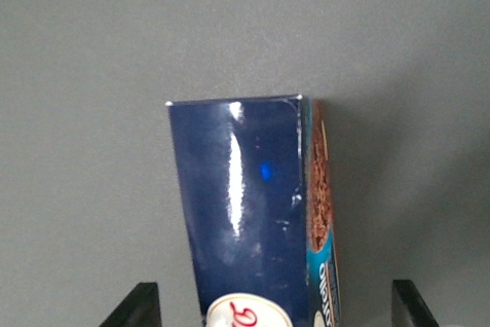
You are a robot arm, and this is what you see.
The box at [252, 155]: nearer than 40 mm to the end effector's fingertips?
no
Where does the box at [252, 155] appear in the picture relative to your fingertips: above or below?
above
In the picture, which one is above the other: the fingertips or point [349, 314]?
the fingertips
